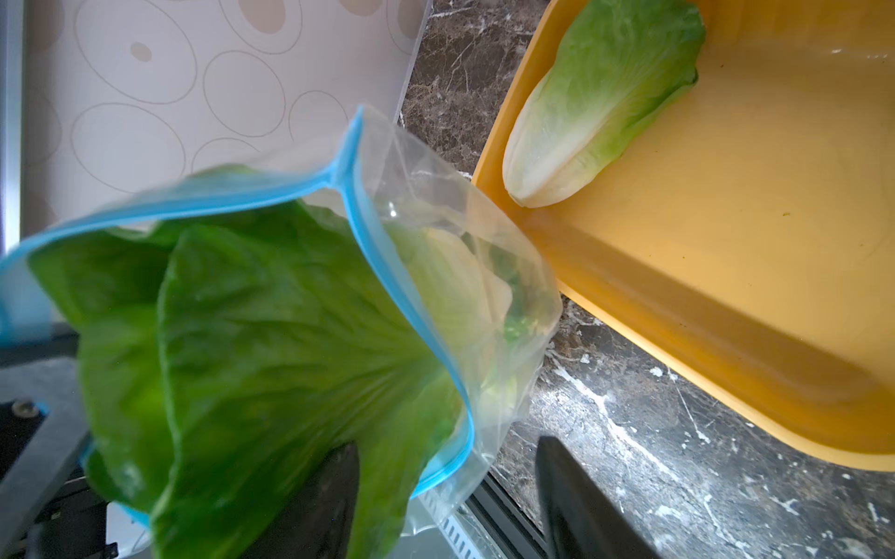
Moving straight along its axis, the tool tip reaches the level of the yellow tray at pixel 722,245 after 18.1 cm.
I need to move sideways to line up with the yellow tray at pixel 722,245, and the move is 22.7 cm to the right.
